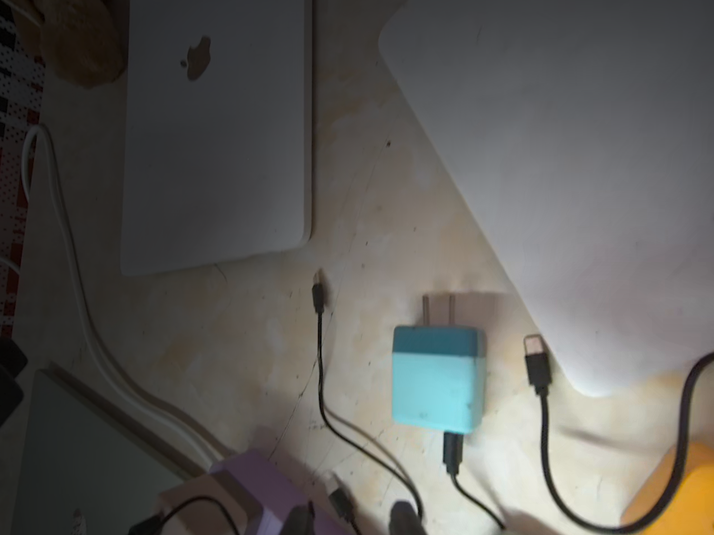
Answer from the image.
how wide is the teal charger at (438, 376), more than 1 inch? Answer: Yep.
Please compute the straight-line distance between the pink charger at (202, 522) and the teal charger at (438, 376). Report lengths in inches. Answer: Around 5.4 inches.
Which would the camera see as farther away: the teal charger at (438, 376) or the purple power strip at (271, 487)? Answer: The purple power strip.
